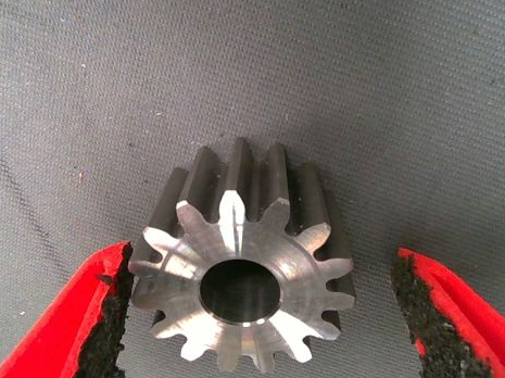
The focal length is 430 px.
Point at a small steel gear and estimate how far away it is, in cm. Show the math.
Location: (281, 253)
Edges: (153, 213), (349, 308)
Apparent size = sqrt((349 - 153)^2 + (308 - 213)^2) = 218 px
True size ≈ 4.1 cm
Distance = focal length * true size / apparent size = 430 * 4.1 / 218 = 8.1 cm
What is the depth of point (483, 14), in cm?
8.1
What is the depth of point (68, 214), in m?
0.108
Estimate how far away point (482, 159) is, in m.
0.092
